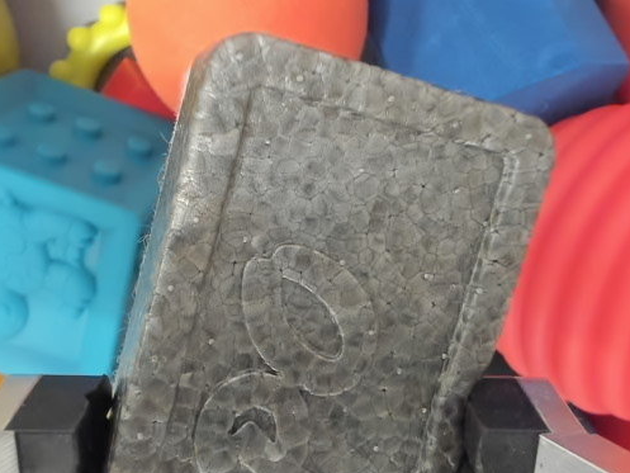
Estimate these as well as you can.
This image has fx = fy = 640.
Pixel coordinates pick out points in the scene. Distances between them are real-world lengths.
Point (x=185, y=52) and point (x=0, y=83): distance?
Best guess: 53 millimeters.
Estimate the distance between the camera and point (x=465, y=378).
About 113 millimeters from the camera.
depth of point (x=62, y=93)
Looks like 169 millimeters.
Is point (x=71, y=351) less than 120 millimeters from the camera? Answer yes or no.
No
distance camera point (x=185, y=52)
That's 144 millimeters.
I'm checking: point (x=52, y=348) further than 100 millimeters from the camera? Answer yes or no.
Yes
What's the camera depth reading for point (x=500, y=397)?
111 millimeters, roughly.
